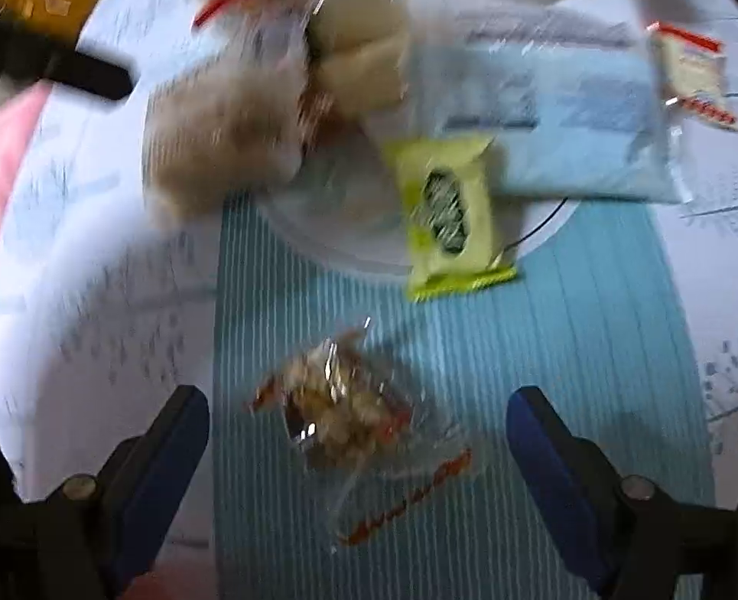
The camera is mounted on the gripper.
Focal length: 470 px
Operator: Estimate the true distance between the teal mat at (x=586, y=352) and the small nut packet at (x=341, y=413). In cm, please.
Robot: About 11.4 centimeters.
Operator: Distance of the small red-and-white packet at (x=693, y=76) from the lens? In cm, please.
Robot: About 22.5 centimeters.
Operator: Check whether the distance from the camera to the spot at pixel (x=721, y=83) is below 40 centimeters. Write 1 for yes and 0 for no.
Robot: 1
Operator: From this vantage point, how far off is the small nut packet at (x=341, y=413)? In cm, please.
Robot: About 19.8 centimeters.
